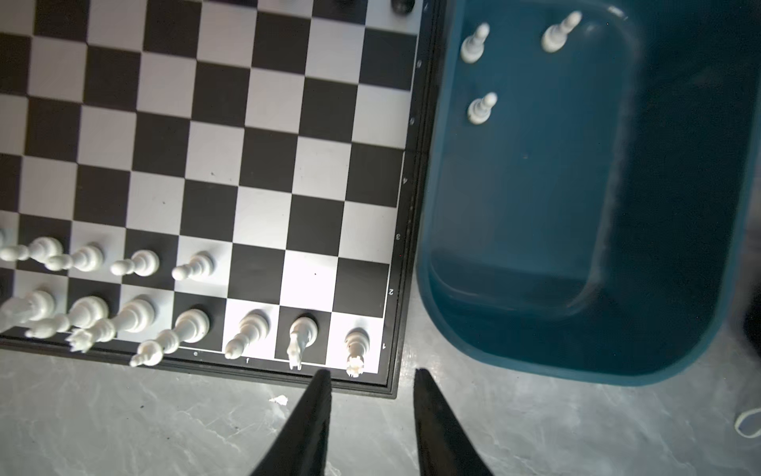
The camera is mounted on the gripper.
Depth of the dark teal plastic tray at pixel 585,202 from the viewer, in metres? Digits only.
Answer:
0.199
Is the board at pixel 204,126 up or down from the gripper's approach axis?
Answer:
up
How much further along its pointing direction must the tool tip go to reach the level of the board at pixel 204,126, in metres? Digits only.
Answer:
0.126
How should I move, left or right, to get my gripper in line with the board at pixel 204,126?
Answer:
left
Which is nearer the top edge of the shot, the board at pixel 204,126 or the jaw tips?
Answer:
the board at pixel 204,126
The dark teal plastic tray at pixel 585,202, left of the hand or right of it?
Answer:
right
